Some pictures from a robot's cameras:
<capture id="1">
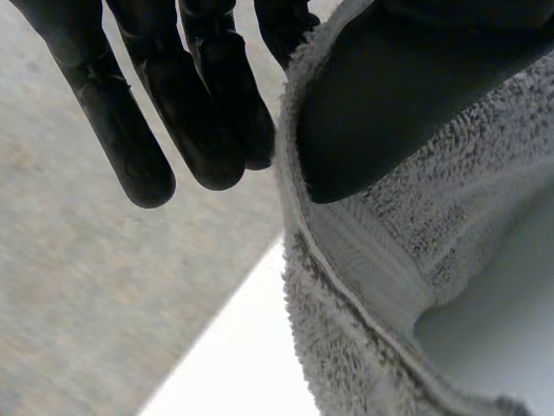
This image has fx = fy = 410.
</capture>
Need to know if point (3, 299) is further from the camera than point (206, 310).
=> no
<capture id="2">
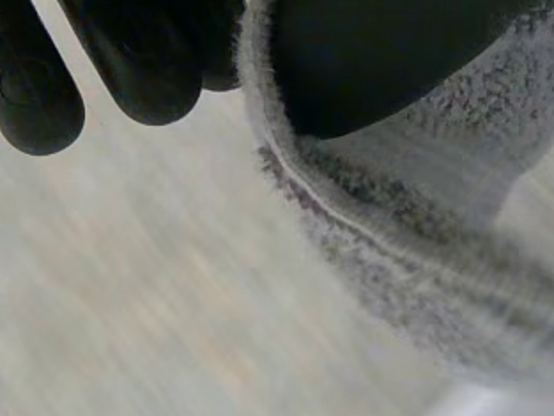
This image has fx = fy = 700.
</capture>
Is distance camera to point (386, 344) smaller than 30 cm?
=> no
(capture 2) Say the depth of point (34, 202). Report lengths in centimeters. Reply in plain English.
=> Looks like 56.2 cm.
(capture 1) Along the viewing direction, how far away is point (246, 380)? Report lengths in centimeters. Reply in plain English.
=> 53.0 cm from the camera.
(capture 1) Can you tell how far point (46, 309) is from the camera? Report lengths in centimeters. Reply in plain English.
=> Estimated at 62.4 cm.
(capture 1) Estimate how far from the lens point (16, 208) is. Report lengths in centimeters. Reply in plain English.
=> Estimated at 60.5 cm.
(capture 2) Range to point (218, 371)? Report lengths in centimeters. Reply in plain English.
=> Approximately 57.6 cm.
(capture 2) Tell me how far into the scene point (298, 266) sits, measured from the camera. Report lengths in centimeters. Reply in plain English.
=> Point (298, 266) sits about 58.5 cm away.
